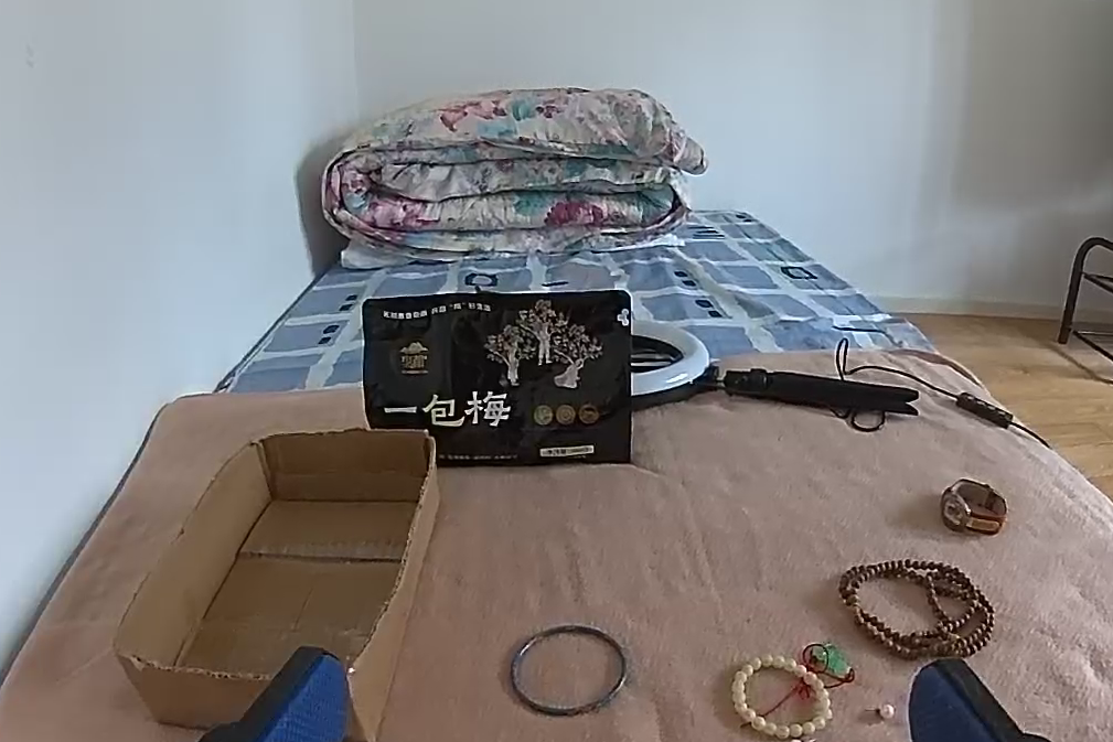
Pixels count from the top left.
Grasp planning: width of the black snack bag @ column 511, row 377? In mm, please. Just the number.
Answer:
147
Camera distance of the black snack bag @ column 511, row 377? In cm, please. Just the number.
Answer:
57.4
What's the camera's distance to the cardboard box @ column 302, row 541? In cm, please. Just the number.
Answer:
50.6
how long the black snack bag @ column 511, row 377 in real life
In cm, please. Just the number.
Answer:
23.4
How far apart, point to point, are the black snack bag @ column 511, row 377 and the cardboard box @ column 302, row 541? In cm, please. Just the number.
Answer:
22.3
